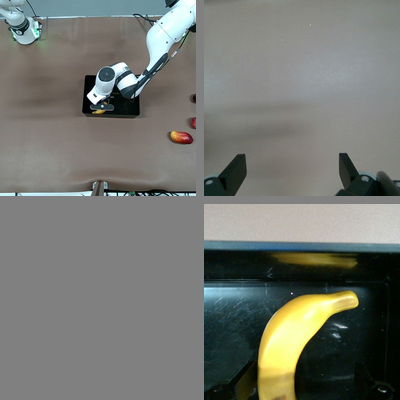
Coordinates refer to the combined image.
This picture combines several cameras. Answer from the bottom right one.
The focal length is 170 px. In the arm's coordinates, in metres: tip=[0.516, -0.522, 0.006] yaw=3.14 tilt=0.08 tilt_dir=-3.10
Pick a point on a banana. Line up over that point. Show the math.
Banana: pixel (293, 332)
Spot straight below the gripper: (305, 367)
Error right in the image ≈ -0.009 m
Error up in the image ≈ 0.045 m
Image right, in the arm's axes = (cos(yaw), sin(yaw)) = (cos(3.14), sin(3.14)) = (-1.000, 0.002)
Image up, in the arm's axes = (-sin(yaw), cos(yaw)) = (-0.002, -1.000)
Move = error right * image right + error up * image up = -0.009 * (-1.000, 0.002) + 0.045 * (-0.002, -1.000) = (0.009, -0.045) m
Target = tip + move = (0.516, -0.522) + (0.009, -0.045) = (0.525, -0.567) m
Distance to move = sqrt(0.009^2 + (-0.045)^2) = 0.046 m
Lined up to begin with (within 0.02 m)? 0.046 >= 0.02, so no
